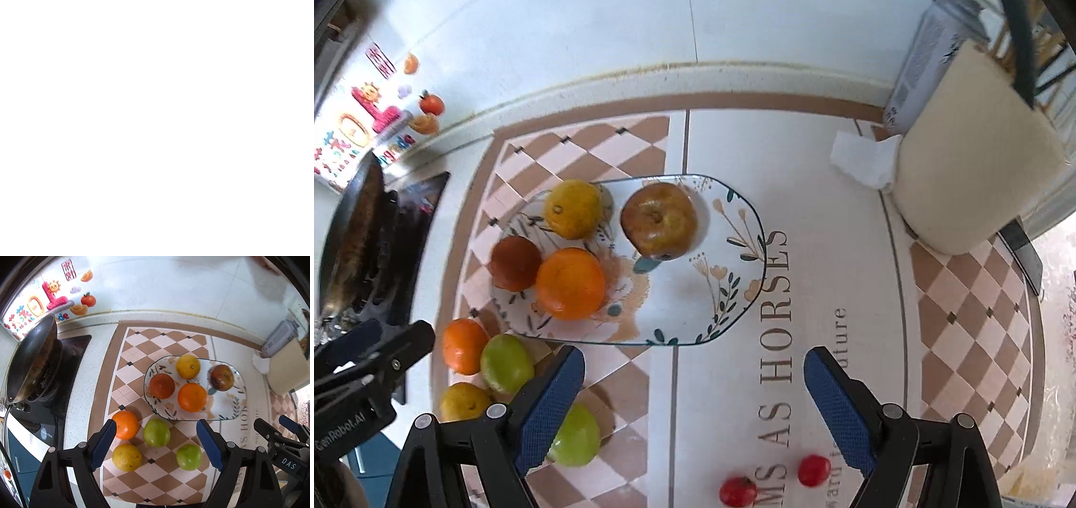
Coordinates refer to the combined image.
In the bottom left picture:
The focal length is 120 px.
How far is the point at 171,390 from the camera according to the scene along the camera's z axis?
233 mm

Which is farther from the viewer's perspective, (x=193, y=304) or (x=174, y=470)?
(x=193, y=304)

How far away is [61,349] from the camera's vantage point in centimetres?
26.6

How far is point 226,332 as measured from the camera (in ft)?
1.173

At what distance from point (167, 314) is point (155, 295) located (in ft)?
0.259

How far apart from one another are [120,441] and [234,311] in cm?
50.8

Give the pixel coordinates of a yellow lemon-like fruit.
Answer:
(126, 457)

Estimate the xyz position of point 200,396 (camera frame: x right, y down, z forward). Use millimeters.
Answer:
(90, 17, 225)

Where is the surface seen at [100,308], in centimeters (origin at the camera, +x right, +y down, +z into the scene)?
(-19.2, -27.5, 31.4)

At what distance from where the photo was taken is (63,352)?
1.067ft

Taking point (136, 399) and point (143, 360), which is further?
point (143, 360)

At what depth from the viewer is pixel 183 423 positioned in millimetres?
259

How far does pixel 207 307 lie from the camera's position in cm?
28.8

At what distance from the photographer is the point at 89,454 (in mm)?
64

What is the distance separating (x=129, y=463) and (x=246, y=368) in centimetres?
42.8

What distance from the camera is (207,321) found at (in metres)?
0.329

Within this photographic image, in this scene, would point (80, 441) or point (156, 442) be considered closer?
point (156, 442)

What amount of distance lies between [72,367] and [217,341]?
19.10 inches
